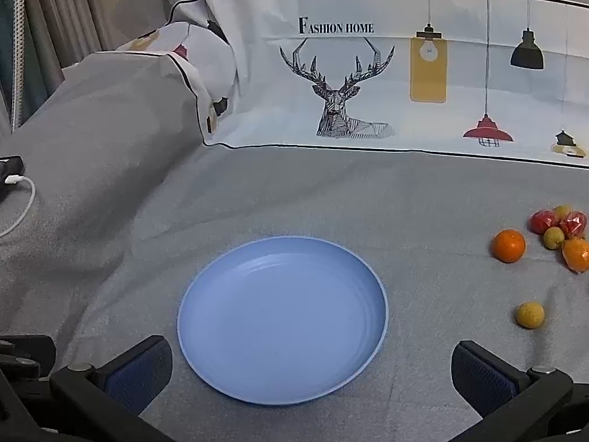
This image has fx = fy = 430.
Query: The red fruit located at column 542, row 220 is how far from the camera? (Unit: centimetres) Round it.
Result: Close to 46 centimetres.
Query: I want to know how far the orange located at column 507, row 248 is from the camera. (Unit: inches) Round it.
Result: 17 inches.
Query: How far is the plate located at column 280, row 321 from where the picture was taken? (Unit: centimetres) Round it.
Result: Roughly 41 centimetres from the viewpoint.
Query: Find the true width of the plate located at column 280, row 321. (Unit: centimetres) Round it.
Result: About 20 centimetres, judging by the image.
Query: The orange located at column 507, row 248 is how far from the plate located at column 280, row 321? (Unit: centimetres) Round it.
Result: roughly 25 centimetres
